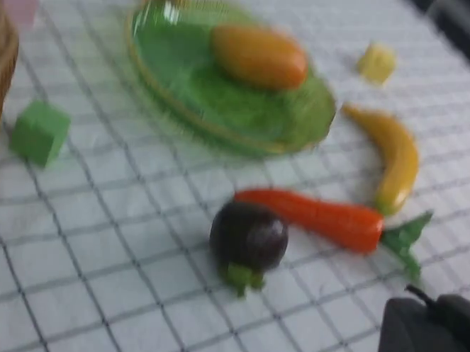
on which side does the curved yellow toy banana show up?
Right

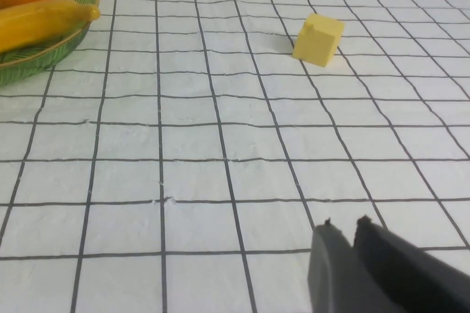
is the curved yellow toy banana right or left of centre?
Left

